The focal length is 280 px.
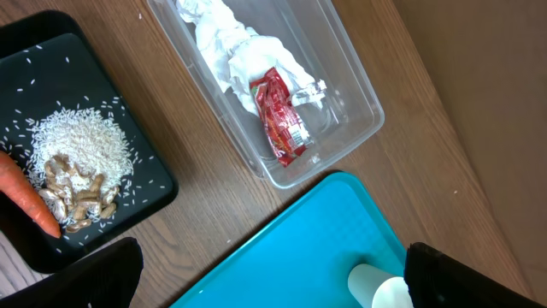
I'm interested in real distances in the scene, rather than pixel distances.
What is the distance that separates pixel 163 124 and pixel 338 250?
34.1 cm

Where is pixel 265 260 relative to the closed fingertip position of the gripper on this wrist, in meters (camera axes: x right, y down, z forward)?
(-0.013, 0.130, 0.334)

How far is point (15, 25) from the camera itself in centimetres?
32.4

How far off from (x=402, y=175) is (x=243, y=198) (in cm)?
29.7

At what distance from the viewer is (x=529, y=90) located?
40.1cm

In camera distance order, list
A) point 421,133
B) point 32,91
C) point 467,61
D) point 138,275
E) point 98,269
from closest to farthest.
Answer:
point 98,269 → point 138,275 → point 32,91 → point 467,61 → point 421,133

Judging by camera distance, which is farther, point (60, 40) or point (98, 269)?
point (60, 40)

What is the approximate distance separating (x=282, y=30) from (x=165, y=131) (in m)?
0.243

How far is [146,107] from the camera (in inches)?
15.19

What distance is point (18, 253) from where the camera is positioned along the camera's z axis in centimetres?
31.7

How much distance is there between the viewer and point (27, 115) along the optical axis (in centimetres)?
34.4

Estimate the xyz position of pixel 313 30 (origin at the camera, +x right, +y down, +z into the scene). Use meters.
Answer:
(0.058, -0.187, 0.417)

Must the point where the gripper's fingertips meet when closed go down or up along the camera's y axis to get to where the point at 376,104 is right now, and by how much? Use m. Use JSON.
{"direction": "up", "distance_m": 0.101}

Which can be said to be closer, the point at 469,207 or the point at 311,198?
the point at 311,198

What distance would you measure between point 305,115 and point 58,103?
34.2 cm

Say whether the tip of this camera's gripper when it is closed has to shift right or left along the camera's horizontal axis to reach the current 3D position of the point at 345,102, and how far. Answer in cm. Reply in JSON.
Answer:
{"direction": "right", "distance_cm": 11.0}

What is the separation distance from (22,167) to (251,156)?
28.9cm

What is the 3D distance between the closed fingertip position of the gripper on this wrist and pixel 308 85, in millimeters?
328

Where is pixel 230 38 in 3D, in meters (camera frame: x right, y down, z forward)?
(-0.060, -0.157, 0.377)

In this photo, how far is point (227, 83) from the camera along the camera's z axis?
0.402m

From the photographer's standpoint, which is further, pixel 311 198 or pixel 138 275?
pixel 311 198

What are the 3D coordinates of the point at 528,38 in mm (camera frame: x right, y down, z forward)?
(342, -157, 371)

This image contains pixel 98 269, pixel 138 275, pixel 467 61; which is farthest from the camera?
pixel 467 61

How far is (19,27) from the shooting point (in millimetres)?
328

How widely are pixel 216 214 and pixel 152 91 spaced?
0.647 feet

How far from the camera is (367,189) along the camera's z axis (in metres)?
0.488

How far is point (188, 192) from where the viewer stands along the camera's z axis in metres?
0.400
